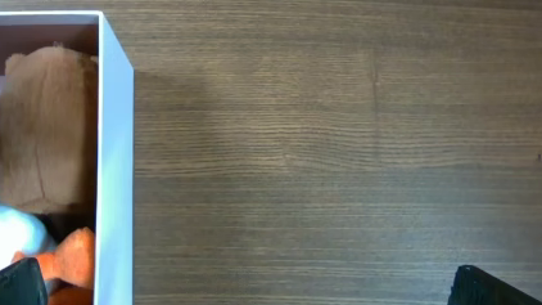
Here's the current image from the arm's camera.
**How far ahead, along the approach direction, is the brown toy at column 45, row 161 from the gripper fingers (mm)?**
Around 136 mm forward.

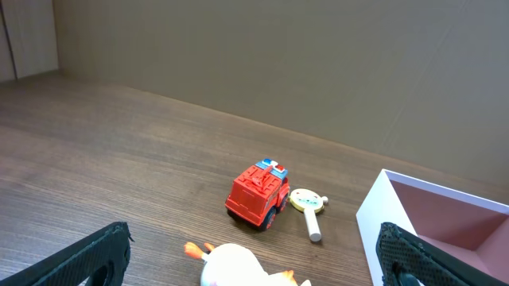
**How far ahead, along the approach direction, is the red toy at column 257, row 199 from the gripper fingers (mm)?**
Around 168 mm forward.

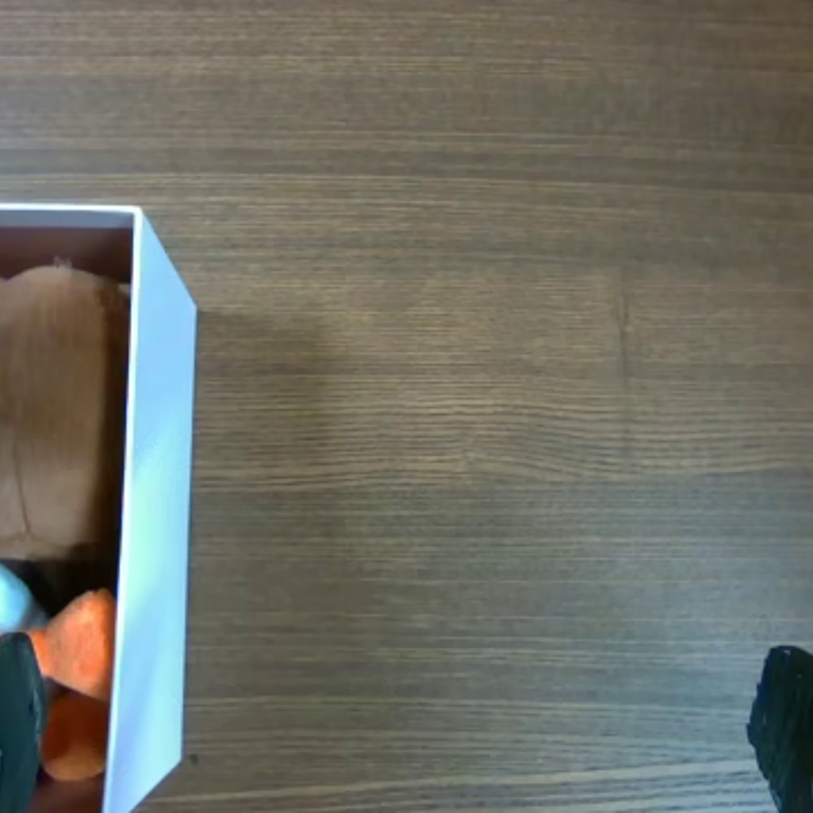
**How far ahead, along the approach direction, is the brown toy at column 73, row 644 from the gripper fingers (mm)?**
Around 96 mm forward.

